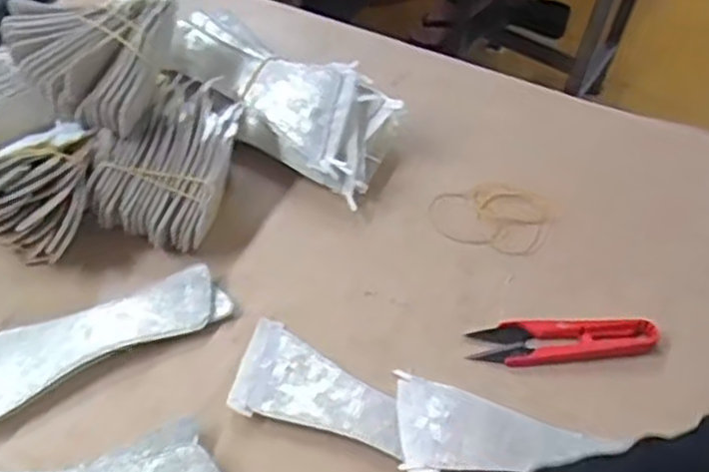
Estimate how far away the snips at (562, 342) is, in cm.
48.5
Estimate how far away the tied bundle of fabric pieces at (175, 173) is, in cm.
53.0
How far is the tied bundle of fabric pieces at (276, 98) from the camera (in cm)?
56.9
